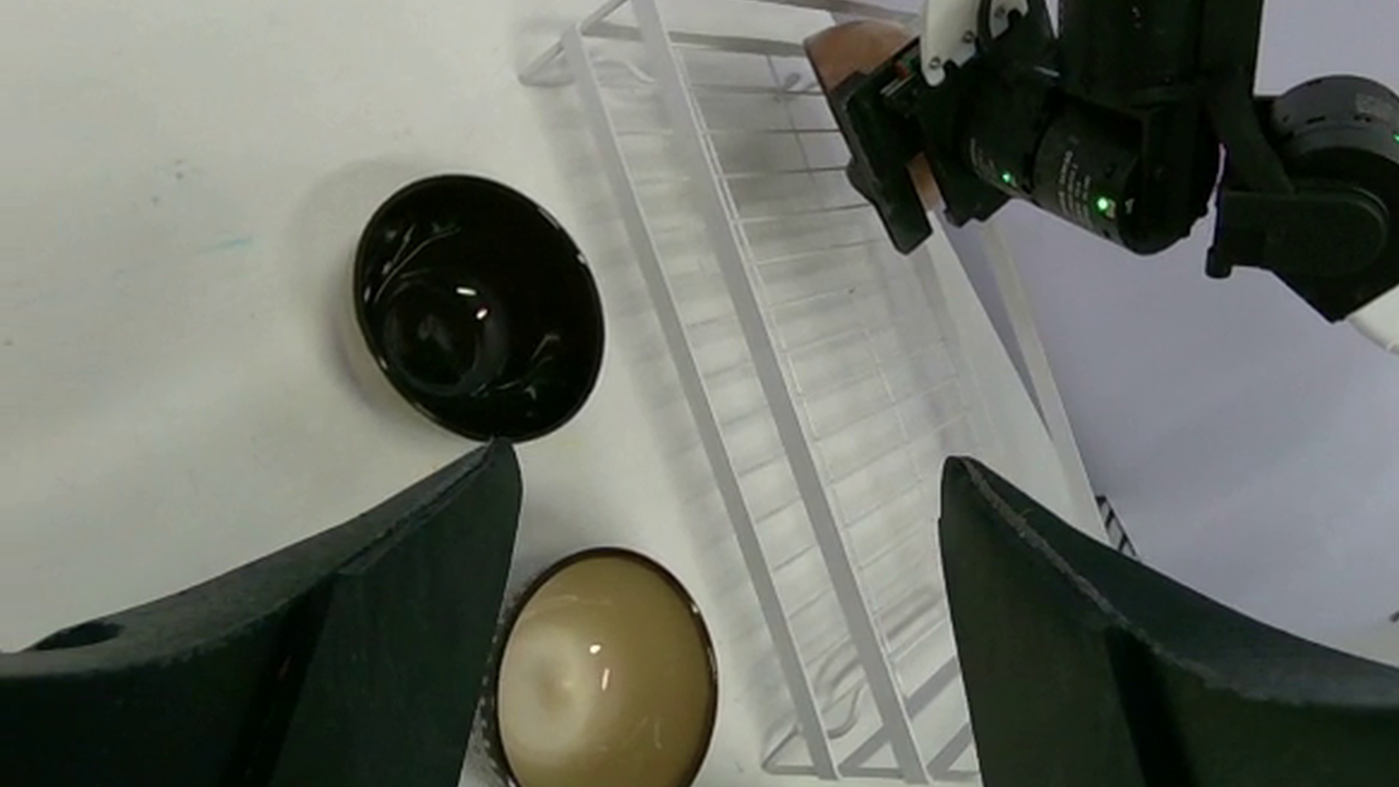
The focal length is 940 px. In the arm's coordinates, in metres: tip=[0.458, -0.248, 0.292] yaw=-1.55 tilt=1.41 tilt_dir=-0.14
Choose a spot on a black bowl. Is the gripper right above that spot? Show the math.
Black bowl: at (476, 305)
Spot straight below the gripper: (197, 653)
Error right in the picture ~ 0.069 m
Error up in the picture ~ 0.159 m
Picture right, in the arm's axes = (cos(yaw), sin(yaw)) = (cos(-1.55), sin(-1.55)) = (0.021, -1.000)
Picture up, in the arm's axes = (-sin(yaw), cos(yaw)) = (1.000, 0.021)
Move = error right * picture right + error up * picture up = 0.069 * (0.021, -1.000) + 0.159 * (1.000, 0.021) = (0.160, -0.066) m
Goal = tip + move = (0.458, -0.248) + (0.160, -0.066) = (0.618, -0.314) m
Length of the move = sqrt(0.160**2 + (-0.066)**2) = 0.173 m
Lined up (within 0.02 m)? 0.173 >= 0.02, so no
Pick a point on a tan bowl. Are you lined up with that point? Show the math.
Tan bowl: at (601, 704)
Spot straight below the gripper: (197, 653)
Error right in the picture ~ 0.165 m
Error up in the picture ~ -0.002 m
Picture right, in the arm's axes = (cos(yaw), sin(yaw)) = (cos(-1.55), sin(-1.55)) = (0.021, -1.000)
Picture up, in the arm's axes = (-sin(yaw), cos(yaw)) = (1.000, 0.021)
Move = error right * picture right + error up * picture up = 0.165 * (0.021, -1.000) + (-0.002) * (1.000, 0.021) = (0.001, -0.165) m
Goal = tip + move = (0.458, -0.248) + (0.001, -0.165) = (0.459, -0.413) m
Length of the move = sqrt(0.001**2 + (-0.165)**2) = 0.165 m
Lined up (within 0.02 m)? 0.165 >= 0.02, so no
